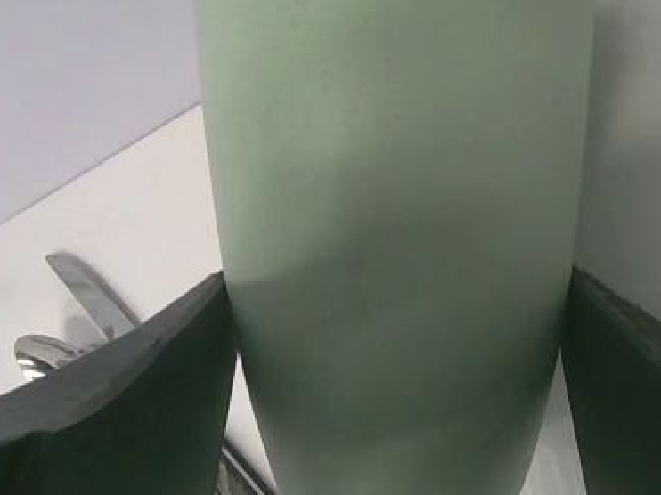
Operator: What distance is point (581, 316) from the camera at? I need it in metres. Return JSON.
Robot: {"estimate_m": 0.121}
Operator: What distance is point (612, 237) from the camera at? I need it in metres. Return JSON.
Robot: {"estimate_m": 0.143}
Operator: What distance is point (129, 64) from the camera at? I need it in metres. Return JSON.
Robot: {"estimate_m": 0.237}
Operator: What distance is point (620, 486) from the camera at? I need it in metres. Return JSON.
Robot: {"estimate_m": 0.101}
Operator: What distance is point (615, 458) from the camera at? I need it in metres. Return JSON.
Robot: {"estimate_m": 0.104}
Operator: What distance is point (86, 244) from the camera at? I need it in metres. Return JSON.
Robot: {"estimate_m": 0.369}
